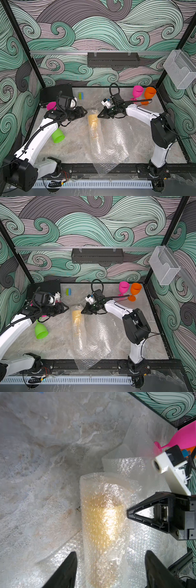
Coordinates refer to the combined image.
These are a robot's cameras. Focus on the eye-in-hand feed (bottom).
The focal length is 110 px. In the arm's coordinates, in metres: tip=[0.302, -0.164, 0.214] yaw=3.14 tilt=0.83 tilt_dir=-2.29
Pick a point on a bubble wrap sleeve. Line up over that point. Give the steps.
Bubble wrap sleeve: at (103, 521)
Going straight down, the gripper lands at: (60, 524)
Gap right in the image ~ 0.051 m
Gap up in the image ~ 0.012 m
Image right, in the arm's axes = (cos(yaw), sin(yaw)) = (cos(3.14), sin(3.14)) = (-1.000, 0.002)
Image up, in the arm's axes = (-sin(yaw), cos(yaw)) = (-0.002, -1.000)
Move = gap right * image right + gap up * image up = 0.051 * (-1.000, 0.002) + 0.012 * (-0.002, -1.000) = (-0.051, -0.012) m
Goal = tip + move = (0.302, -0.164) + (-0.051, -0.012) = (0.251, -0.176) m
Distance to move = sqrt((-0.051)**2 + (-0.012)**2) = 0.052 m
Lined up already (within 0.02 m)? 0.052 >= 0.02, so no
